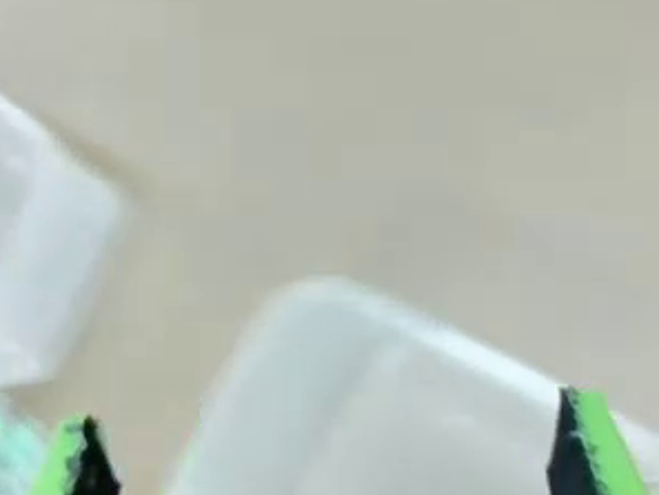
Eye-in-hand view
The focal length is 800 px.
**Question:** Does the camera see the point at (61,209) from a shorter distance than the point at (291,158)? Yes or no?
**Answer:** no

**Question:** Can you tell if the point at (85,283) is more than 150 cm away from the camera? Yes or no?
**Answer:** no

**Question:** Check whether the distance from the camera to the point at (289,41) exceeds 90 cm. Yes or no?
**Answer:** no

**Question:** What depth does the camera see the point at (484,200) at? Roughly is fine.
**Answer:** 48 cm

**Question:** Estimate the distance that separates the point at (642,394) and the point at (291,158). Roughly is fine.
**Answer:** 28 cm

